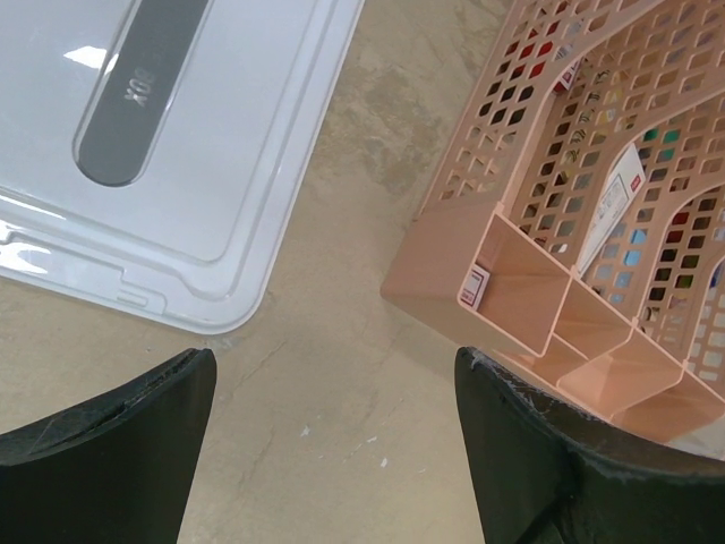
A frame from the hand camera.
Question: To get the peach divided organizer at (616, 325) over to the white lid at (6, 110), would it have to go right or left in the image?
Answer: left

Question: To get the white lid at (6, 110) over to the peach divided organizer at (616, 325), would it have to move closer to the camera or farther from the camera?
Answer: farther

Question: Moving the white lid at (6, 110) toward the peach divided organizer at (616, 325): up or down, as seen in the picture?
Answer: down

